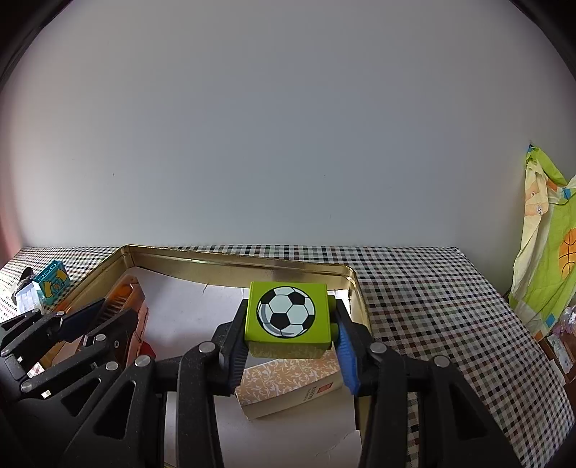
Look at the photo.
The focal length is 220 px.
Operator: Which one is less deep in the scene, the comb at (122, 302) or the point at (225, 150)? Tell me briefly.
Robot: The comb at (122, 302), I think.
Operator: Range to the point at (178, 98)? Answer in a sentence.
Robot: It's roughly 22.1 centimeters from the lens.
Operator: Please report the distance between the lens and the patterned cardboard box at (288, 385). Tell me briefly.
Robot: Around 10.7 centimeters.
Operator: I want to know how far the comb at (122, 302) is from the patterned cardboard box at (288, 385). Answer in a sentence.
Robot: I'd say 13.0 centimeters.
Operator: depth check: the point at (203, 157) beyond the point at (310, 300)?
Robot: yes
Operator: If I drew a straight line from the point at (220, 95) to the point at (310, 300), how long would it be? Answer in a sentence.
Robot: The distance is about 27.5 centimeters.
